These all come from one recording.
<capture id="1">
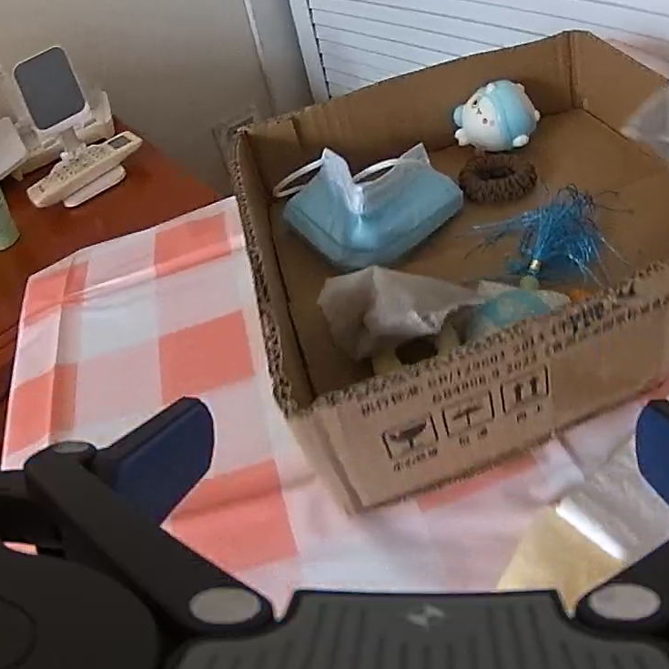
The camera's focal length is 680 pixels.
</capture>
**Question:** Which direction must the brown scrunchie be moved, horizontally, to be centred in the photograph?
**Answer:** left

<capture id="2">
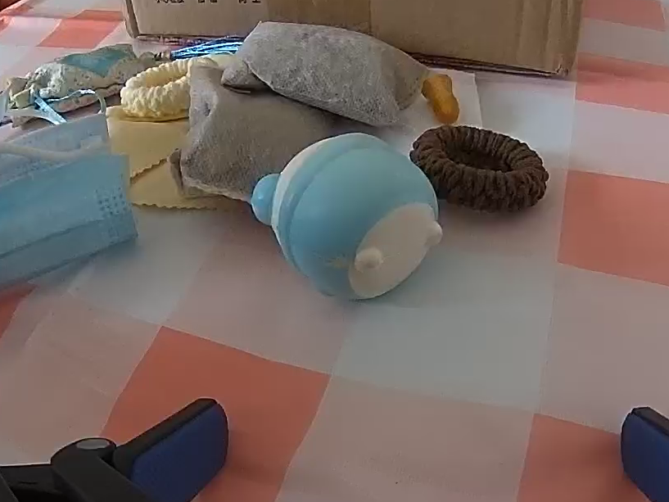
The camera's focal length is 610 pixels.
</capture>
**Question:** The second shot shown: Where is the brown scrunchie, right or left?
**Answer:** right

